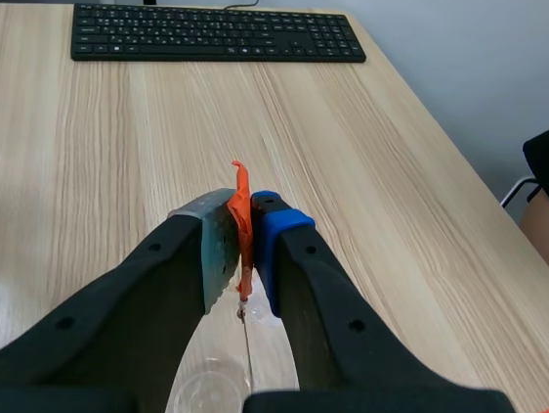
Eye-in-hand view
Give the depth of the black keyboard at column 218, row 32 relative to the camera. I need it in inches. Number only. 21.6
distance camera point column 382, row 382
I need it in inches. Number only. 2.2
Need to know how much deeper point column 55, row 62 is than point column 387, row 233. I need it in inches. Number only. 3.0
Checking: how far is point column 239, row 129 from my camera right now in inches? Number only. 17.9
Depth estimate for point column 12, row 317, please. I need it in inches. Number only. 11.5
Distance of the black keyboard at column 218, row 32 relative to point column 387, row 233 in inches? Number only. 14.8
